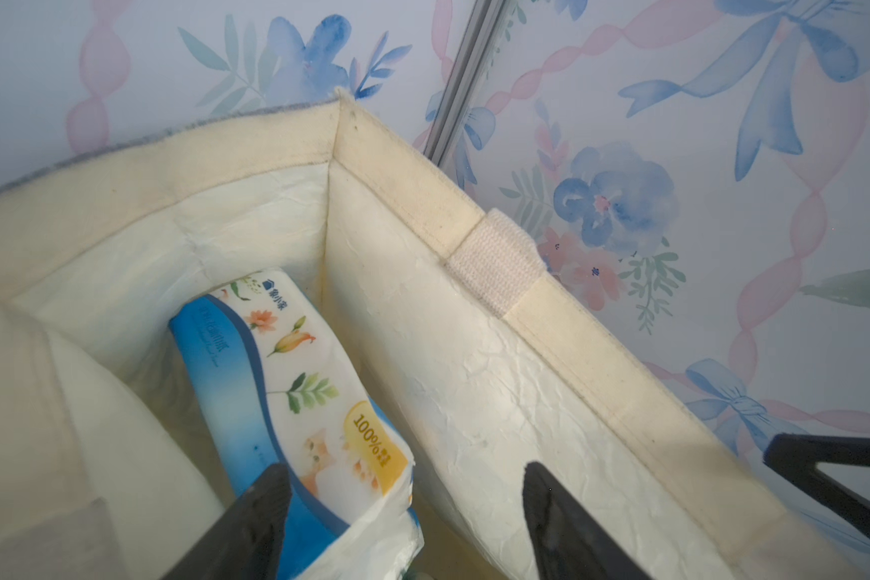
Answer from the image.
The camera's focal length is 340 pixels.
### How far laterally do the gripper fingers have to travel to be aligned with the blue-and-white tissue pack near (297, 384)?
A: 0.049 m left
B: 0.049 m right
A

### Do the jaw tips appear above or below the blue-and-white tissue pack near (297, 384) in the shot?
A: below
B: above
A

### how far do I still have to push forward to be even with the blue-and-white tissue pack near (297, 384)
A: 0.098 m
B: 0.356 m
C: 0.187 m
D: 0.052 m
D

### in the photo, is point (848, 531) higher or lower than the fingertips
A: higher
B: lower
B

